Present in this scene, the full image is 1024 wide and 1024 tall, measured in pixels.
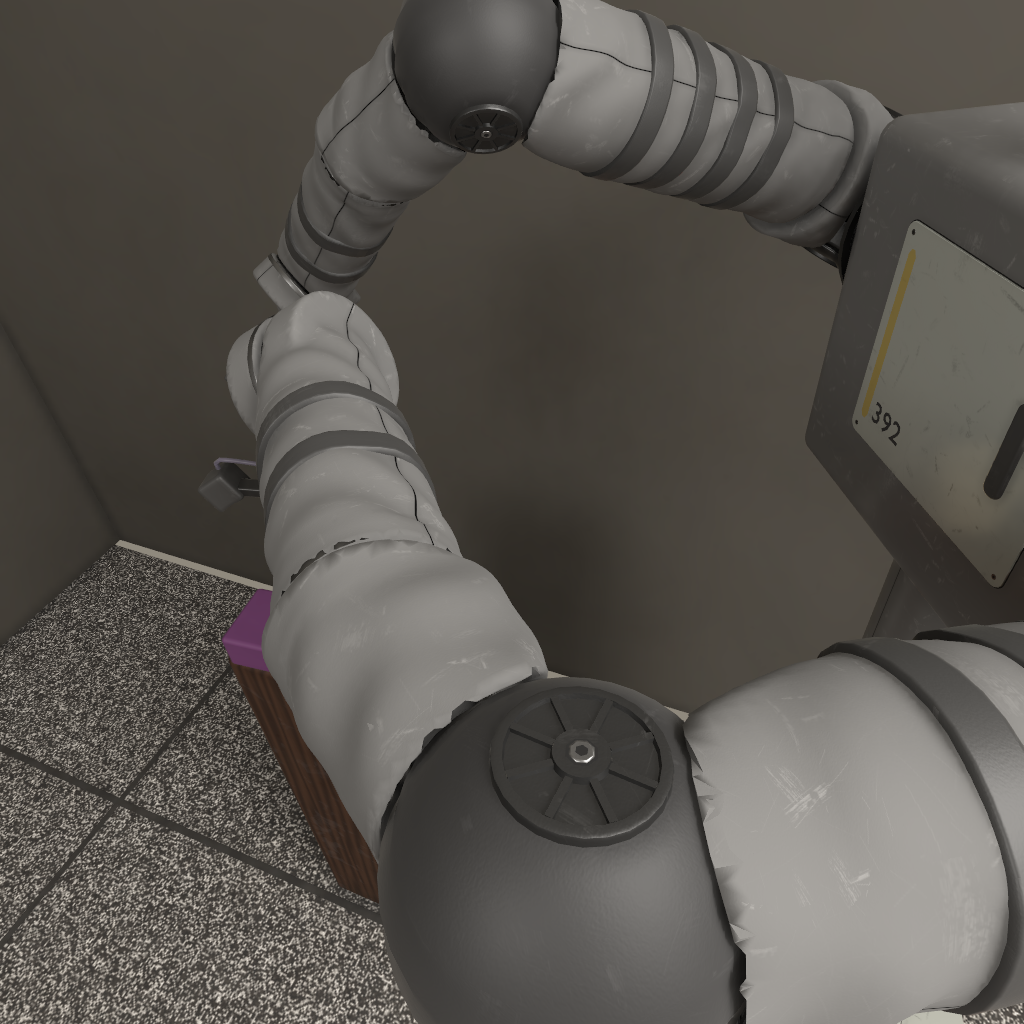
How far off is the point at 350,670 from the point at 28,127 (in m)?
1.54

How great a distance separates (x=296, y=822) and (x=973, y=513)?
55.91 inches

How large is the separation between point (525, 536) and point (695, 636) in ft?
1.27

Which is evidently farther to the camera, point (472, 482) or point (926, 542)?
point (472, 482)

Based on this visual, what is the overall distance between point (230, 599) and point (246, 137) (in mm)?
1199

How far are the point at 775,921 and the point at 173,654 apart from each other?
1.94 meters

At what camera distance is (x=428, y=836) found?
0.17 meters

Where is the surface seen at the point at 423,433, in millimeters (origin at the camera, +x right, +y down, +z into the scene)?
(-166, -148, 1424)

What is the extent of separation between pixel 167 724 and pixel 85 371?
0.82 meters

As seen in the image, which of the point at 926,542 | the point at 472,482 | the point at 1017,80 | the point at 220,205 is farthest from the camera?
the point at 472,482

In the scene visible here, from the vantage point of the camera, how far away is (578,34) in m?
0.42

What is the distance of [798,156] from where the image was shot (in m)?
0.51

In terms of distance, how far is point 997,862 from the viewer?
0.552 ft

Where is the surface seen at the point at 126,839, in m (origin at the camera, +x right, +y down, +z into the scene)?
(-0.770, 0.654, 1.514)

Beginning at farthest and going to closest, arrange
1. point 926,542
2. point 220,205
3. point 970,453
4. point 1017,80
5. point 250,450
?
point 250,450 → point 220,205 → point 1017,80 → point 926,542 → point 970,453

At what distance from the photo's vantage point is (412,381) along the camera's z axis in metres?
1.35

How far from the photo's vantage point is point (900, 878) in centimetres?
16.5

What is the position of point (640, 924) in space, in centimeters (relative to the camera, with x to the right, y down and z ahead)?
(2.6, 8.3, 15.2)

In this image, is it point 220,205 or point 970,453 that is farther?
point 220,205

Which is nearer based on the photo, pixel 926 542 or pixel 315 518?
pixel 315 518

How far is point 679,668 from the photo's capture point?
1572 millimetres

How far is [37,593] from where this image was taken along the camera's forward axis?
6.475 feet

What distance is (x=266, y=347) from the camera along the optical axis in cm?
41.3
